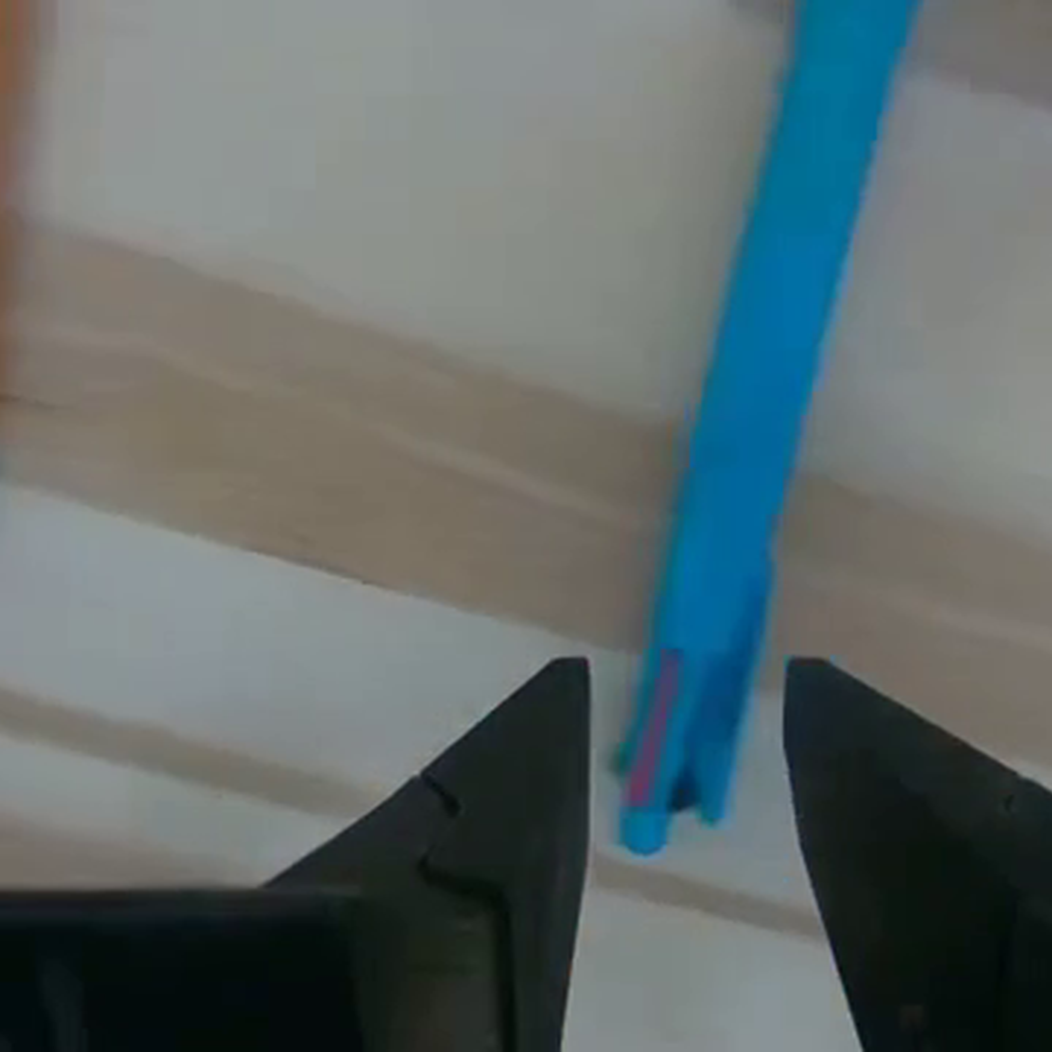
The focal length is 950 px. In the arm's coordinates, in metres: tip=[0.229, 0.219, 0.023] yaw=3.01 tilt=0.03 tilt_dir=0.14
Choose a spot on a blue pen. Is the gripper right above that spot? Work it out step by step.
Blue pen: pixel (743, 439)
Where the gripper would land: (680, 593)
Offset right in the picture ~ 0.008 m
Offset up in the picture ~ 0.021 m
Picture right, in the arm's axes = (cos(yaw), sin(yaw)) = (cos(3.01), sin(3.01)) = (-0.991, 0.131)
Picture up, in the arm's axes = (-sin(yaw), cos(yaw)) = (-0.131, -0.991)
Move = offset right * picture right + offset up * picture up = 0.008 * (-0.991, 0.131) + 0.021 * (-0.131, -0.991) = (-0.011, -0.020) m
Target = tip + move = (0.229, 0.219) + (-0.011, -0.020) = (0.218, 0.199) m
Length of the move = sqrt((-0.011)**2 + (-0.020)**2) = 0.023 m
Lined up (within 0.02 m)? 0.023 >= 0.02, so no
